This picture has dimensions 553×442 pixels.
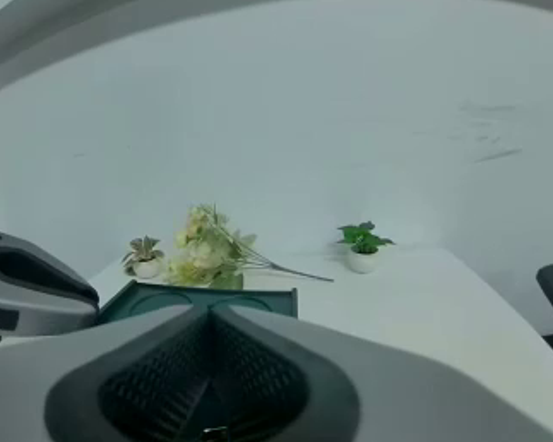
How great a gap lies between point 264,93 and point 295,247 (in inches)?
13.56

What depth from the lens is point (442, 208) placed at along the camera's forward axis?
1.833 feet

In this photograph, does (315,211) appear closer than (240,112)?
No

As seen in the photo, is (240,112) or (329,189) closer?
(240,112)

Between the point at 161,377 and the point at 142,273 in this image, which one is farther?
the point at 142,273

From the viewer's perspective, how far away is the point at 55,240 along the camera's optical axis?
2.141 ft

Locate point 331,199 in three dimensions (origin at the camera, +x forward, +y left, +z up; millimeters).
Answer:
(563, -118, 44)

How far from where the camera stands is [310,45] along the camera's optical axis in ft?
1.515

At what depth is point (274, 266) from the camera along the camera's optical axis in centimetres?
52.1

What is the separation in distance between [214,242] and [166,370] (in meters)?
0.416

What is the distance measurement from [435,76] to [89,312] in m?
0.673

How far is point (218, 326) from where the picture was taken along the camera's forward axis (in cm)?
10.1

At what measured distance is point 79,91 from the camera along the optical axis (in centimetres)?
49.9

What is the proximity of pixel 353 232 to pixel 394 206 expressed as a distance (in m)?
0.121

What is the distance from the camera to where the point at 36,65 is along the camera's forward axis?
47.1cm

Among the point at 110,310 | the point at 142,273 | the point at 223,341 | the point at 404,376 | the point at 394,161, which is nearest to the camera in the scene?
the point at 404,376

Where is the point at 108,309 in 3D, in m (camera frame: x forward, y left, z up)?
(0.285, 0.208, -0.121)

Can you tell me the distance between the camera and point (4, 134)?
21.42 inches

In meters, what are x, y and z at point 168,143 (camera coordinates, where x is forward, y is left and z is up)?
(0.538, 0.244, 0.177)

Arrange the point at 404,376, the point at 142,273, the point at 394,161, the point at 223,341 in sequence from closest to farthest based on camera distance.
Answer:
the point at 404,376
the point at 223,341
the point at 142,273
the point at 394,161

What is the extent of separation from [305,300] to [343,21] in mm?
540

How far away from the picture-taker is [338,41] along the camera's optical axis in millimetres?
457

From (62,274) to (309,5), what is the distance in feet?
1.997
